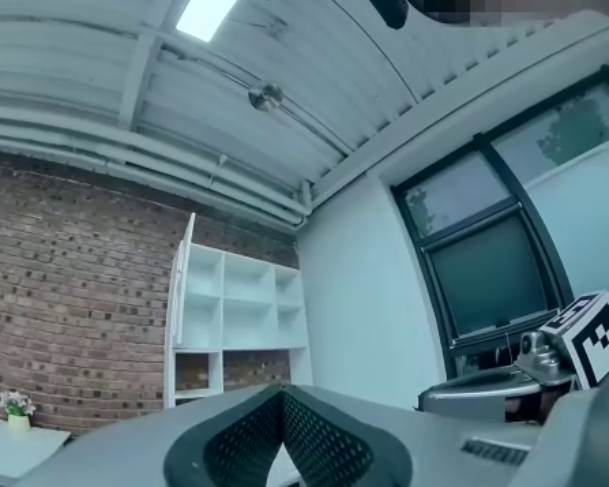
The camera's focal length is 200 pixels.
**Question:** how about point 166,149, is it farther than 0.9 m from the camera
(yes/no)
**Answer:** Yes.

